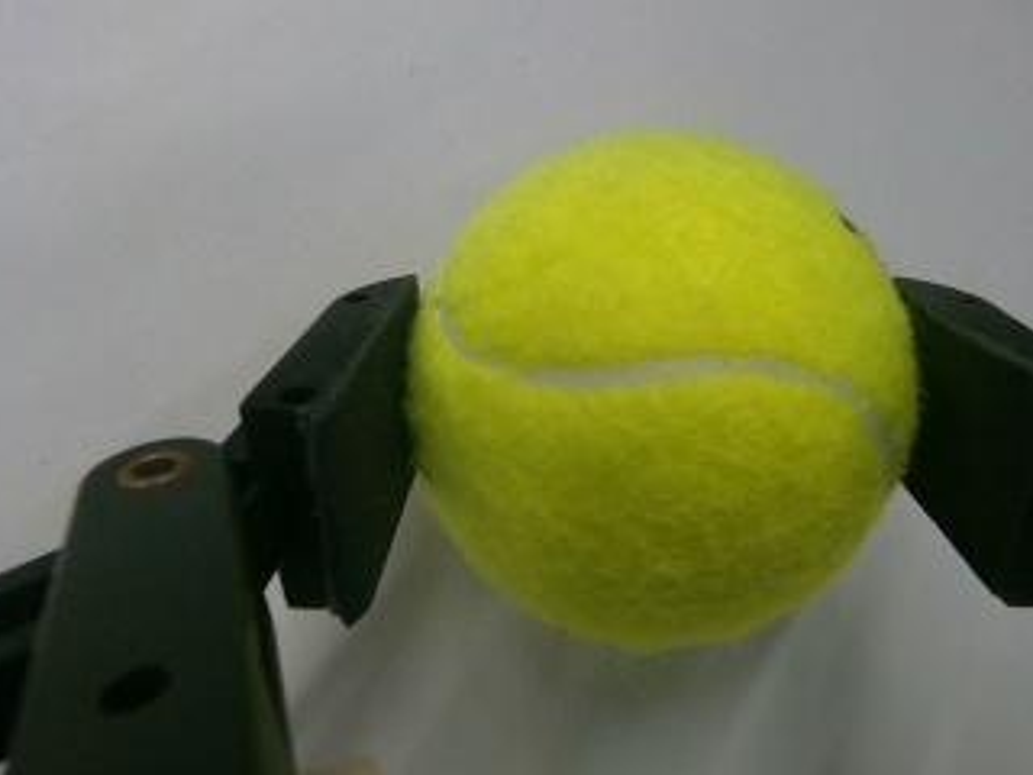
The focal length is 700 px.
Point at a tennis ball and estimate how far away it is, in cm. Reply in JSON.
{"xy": [660, 392], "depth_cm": 7.4}
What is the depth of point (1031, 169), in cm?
19.0
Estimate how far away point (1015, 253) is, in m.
0.175
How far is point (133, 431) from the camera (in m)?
0.113
